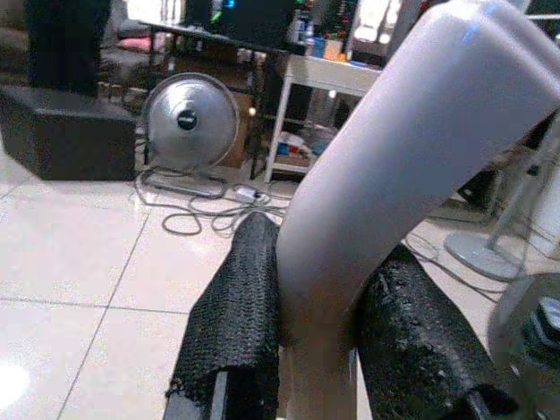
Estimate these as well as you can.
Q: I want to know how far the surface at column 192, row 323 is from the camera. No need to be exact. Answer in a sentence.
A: It's roughly 6cm from the lens.
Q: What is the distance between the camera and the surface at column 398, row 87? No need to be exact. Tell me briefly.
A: Roughly 6cm.
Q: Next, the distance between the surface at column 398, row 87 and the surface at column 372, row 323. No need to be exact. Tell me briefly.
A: 4cm or so.
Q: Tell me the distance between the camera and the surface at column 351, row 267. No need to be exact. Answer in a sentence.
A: The surface at column 351, row 267 sits about 7cm away.
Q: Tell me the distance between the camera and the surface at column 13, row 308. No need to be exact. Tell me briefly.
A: Approximately 88cm.
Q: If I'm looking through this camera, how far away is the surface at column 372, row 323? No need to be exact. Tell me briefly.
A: 7cm, roughly.
